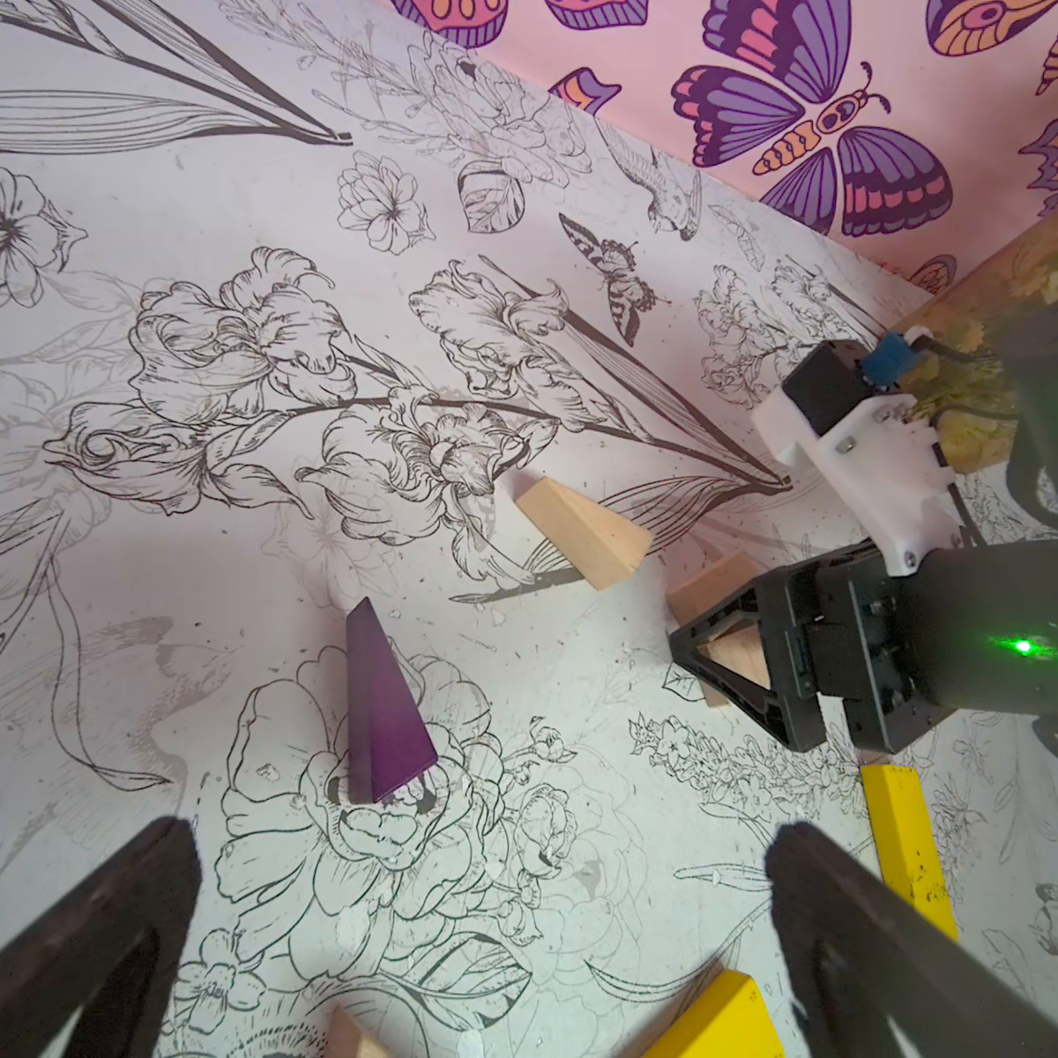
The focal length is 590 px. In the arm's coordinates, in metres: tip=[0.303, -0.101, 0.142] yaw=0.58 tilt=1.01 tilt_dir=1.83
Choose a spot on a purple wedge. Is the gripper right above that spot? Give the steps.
Purple wedge: pixel (389, 723)
Where the gripper would land: (310, 846)
Error right in the image ≈ 0.015 m
Error up in the image ≈ 0.034 m
Image right, in the arm's axes = (cos(yaw), sin(yaw)) = (cos(0.58), sin(0.58)) = (0.836, 0.548)
Image up, in the arm's axes = (-sin(yaw), cos(yaw)) = (-0.548, 0.836)
Move = error right * image right + error up * image up = 0.015 * (0.836, 0.548) + 0.034 * (-0.548, 0.836) = (-0.006, 0.037) m
Target = tip + move = (0.303, -0.101) + (-0.006, 0.037) = (0.297, -0.064) m
Length of the move = sqrt((-0.006)^2 + 0.037^2) = 0.037 m
Lined up (within 0.02 m)? 0.037 >= 0.02, so no
